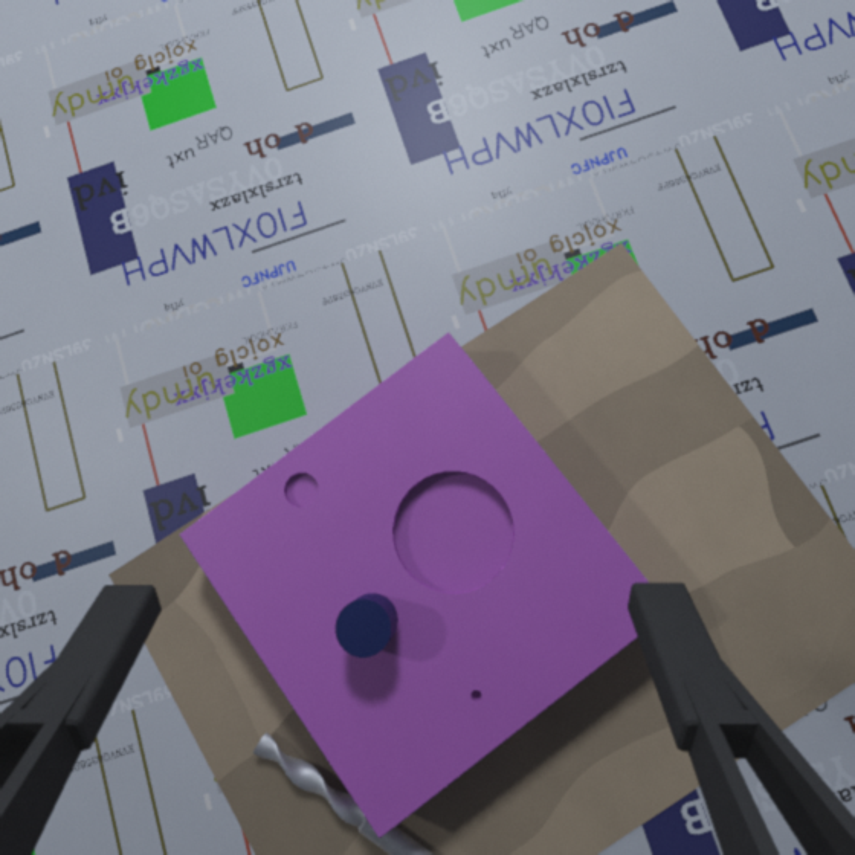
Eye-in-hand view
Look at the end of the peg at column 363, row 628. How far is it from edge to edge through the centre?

2.3 cm

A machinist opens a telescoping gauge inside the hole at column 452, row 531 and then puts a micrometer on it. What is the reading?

5.5 cm

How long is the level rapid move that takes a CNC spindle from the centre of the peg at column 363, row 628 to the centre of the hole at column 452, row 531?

5.3 cm

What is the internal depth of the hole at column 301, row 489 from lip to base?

0.4 cm

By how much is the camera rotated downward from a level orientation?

80 degrees

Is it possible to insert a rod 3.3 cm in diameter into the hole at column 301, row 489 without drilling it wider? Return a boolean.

False

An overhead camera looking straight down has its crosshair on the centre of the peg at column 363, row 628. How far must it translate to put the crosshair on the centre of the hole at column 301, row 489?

6.7 cm

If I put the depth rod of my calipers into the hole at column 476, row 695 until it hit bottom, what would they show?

0.5 cm

